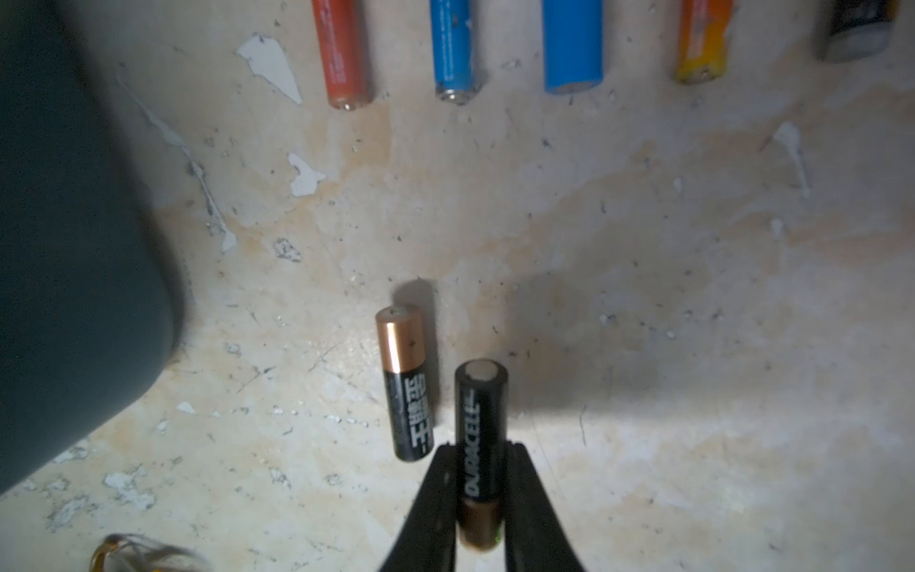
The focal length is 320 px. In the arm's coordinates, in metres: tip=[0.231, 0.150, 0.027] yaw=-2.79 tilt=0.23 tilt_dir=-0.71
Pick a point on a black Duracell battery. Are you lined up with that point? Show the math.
Black Duracell battery: pixel (480, 421)
Spot straight below the gripper: (468, 464)
Error right in the picture ≈ 0.005 m
Error up in the picture ≈ 0.024 m
Picture right, in the arm's axes = (cos(yaw), sin(yaw)) = (cos(-2.79), sin(-2.79)) = (-0.939, -0.344)
Picture up, in the arm's axes = (-sin(yaw), cos(yaw)) = (0.344, -0.939)
Move = error right * picture right + error up * picture up = 0.005 * (-0.939, -0.344) + 0.024 * (0.344, -0.939) = (0.004, -0.024) m
Target = tip + move = (0.231, 0.150) + (0.004, -0.024) = (0.235, 0.126) m
Length of the move = sqrt(0.004^2 + (-0.024)^2) = 0.024 m
Lined up (within 0.02 m)? 0.024 >= 0.02, so no
